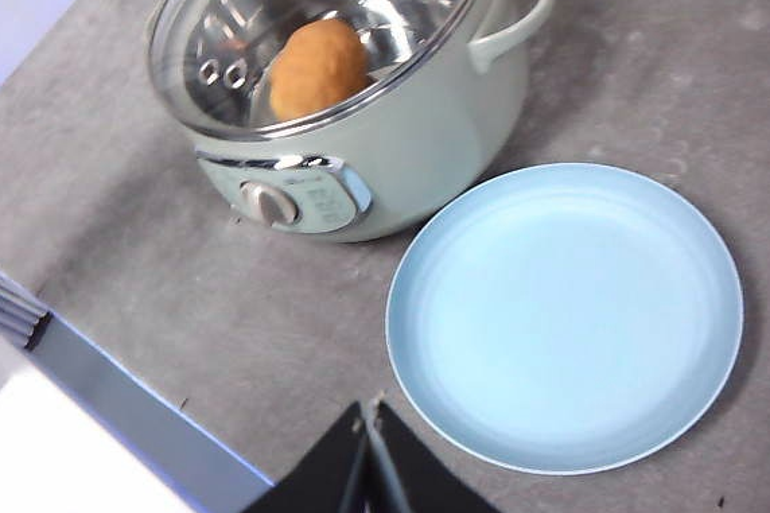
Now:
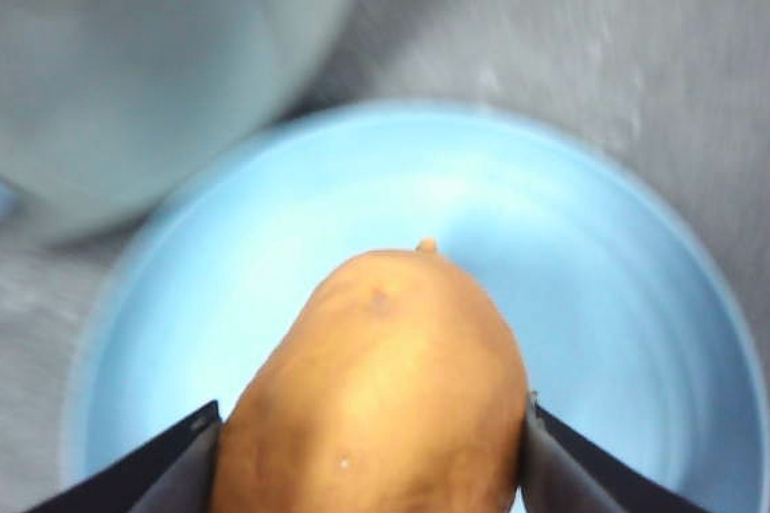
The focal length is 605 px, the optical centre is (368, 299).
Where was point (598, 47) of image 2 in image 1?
[663, 134]
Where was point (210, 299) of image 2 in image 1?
[446, 264]
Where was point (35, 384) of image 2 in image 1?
[359, 309]
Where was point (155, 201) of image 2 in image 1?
[424, 215]
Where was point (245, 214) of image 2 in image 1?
[465, 223]
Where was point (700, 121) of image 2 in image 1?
[725, 165]
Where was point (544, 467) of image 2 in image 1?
on the gripper
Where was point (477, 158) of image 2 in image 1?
[587, 189]
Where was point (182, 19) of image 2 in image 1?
[448, 127]
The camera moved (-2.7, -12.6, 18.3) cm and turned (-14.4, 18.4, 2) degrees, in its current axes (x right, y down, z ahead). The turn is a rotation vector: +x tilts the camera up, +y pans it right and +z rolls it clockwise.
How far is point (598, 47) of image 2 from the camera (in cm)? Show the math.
Match in image 1: (663, 134)
Lens distortion: small
Corrected for the turn = (663, 134) rotated by (14.4, -18.4, -2) degrees = (457, -27)
Parallax in x = 457 - 598 = -141 px
Pixels from centre = 457 - 368 = 89 px
Depth = (focal length * move right - pixels from centre * move ahead) / parallax = (605 * (-2.7) - 89 * 18.3) / (-141) = (-1633.5 - 1628.7) / (-141) = -3262.2 / (-141) = 23.1 cm
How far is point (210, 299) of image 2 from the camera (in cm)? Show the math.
Match in image 1: (446, 264)
Lens distortion: small
Corrected for the turn = (446, 264) rotated by (14.4, -18.4, -2) degrees = (244, 104)
Parallax in y = 104 - 299 = -195 px
Pixels from centre = 104 - 299 = -195 px
Depth = (focal length * move down - pixels from centre * move ahead) / parallax = (605 * (-12.6) - (-195) * 18.3) / (-195) = (-7623 - (-3568.5)) / (-195) = -4054.5 / (-195) = 20.8 cm
